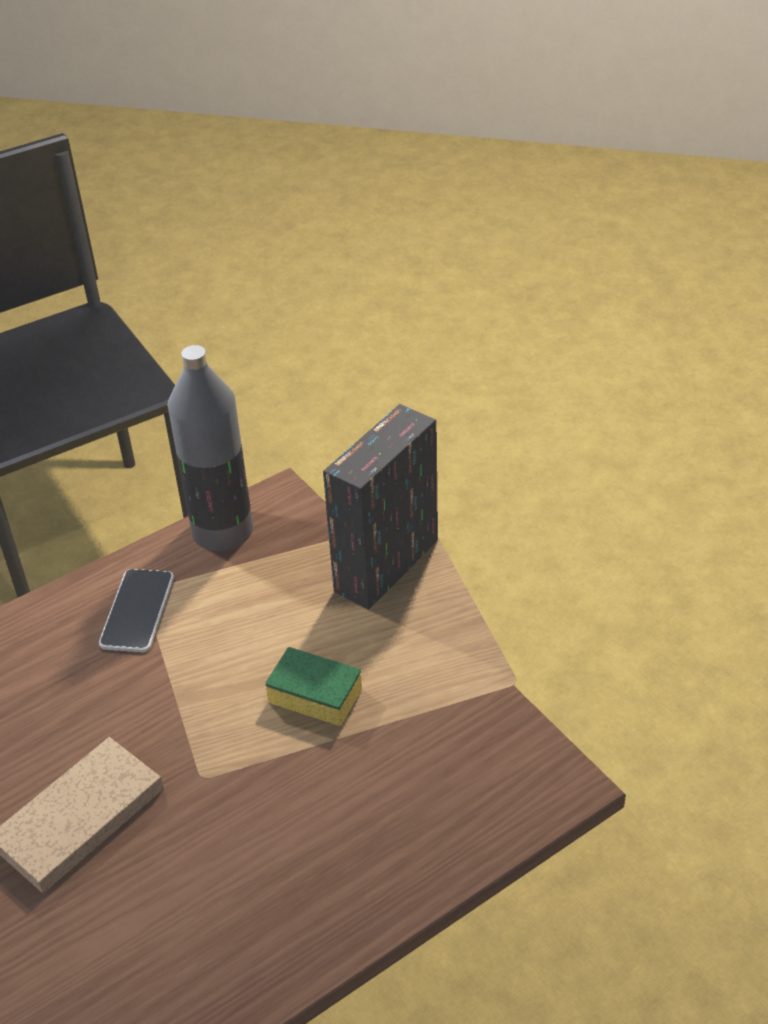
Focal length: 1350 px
Measured from the camera, the box @ <382, 505> is 171 centimeters away.
Measured point to point, the bottle @ <210, 455> and the box @ <382, 505> are 24 centimeters apart.
In camera coordinates, the sponge @ <314, 686> has a depth of 166 centimeters.
Measured from the camera, the phone @ <136, 610> is 180 centimeters away.
In this image, the depth of point <702, 403> is roughly 332 centimeters.
Along the camera's viewing axis, the bottle @ <210, 455> is 177 centimeters out.
In this image, the depth of point <8, 831> is roughly 154 centimeters.
The camera's distance to point <145, 526> comes out to 307 centimeters.
